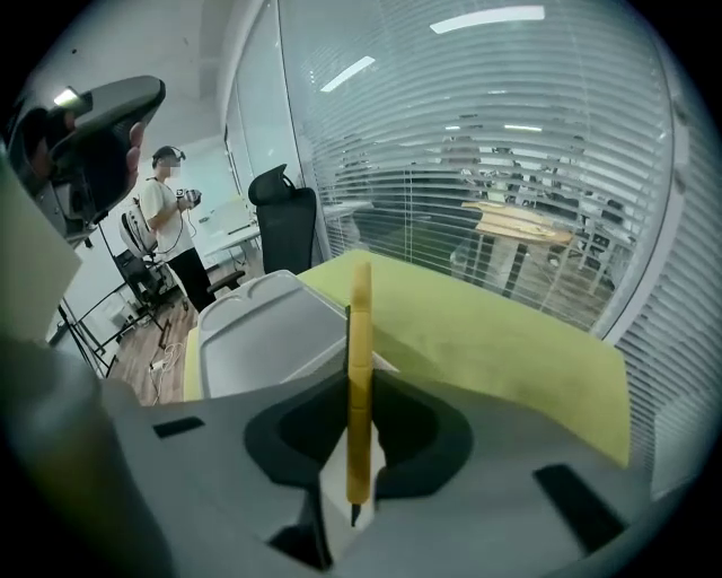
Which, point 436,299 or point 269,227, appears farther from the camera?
point 269,227

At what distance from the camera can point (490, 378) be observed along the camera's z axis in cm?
18.1

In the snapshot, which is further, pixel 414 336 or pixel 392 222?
pixel 392 222

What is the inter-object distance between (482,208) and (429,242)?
0.529ft

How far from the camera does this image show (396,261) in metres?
0.488

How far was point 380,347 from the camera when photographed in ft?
0.850

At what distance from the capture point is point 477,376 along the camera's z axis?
0.189 meters

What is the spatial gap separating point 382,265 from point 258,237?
3.549 feet

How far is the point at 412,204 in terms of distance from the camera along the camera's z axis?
0.415 metres

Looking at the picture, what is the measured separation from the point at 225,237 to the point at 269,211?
0.732 m

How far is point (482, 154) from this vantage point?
0.742 ft

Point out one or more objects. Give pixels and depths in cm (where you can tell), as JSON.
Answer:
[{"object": "person", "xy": [172, 220]}, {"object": "yellow utility knife", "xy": [359, 373], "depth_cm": 9.8}]

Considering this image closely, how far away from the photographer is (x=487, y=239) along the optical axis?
311 millimetres

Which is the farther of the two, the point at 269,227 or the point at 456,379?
the point at 269,227

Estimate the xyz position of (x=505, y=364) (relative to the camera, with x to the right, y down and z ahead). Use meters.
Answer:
(0.209, 0.111, 0.191)

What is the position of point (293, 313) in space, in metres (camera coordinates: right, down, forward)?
(-0.093, 0.036, 0.226)

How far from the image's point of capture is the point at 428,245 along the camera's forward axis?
1.436 ft

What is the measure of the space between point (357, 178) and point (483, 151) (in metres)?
0.384
